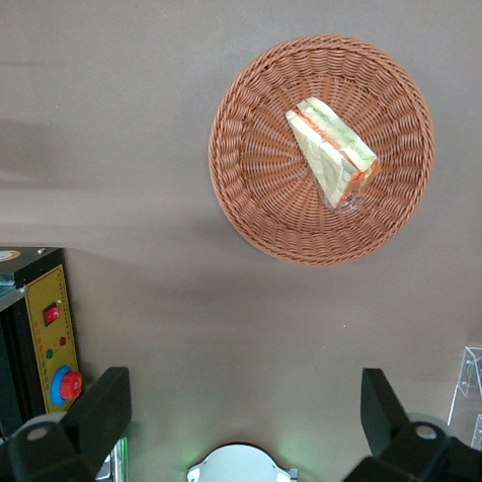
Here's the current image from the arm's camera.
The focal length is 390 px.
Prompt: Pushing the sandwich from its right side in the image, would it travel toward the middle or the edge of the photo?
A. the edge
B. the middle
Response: B.

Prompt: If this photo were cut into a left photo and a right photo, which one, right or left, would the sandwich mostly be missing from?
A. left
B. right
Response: A.

